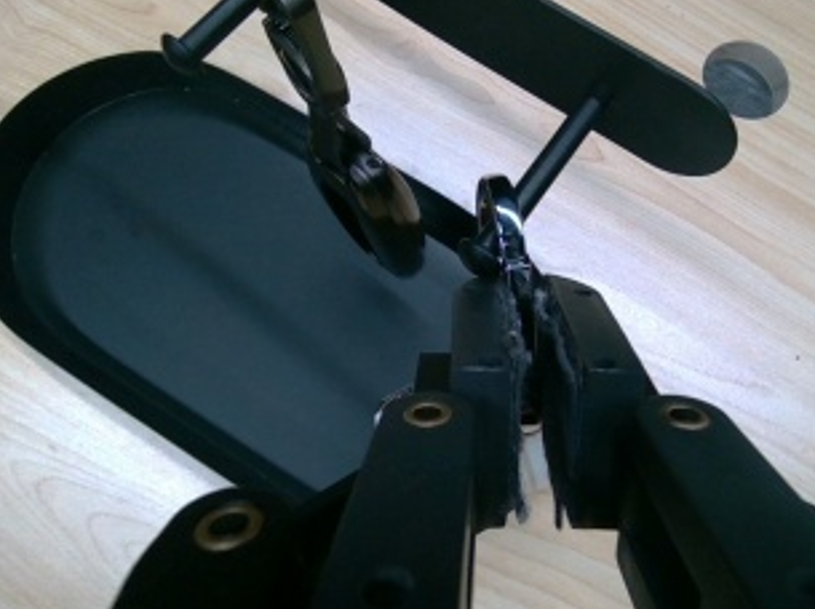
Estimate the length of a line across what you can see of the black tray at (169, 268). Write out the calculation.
Physical size ≈ 16.6 cm
Edges: (121, 404), (296, 113)
Size in the image = sqrt((296 - 121)^2 + (404 - 113)^2) = 340 px
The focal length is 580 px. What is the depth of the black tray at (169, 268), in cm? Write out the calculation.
Distance = focal length * physical size / size in the image = 580 * 16.6 / 340 = 28.3 cm
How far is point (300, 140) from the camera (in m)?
0.299
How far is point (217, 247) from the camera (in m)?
0.291
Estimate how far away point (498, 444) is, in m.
0.079
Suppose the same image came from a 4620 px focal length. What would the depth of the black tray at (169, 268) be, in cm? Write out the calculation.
Distance = focal length * physical size / size in the image = 4620 * 16.6 / 340 = 225.6 cm
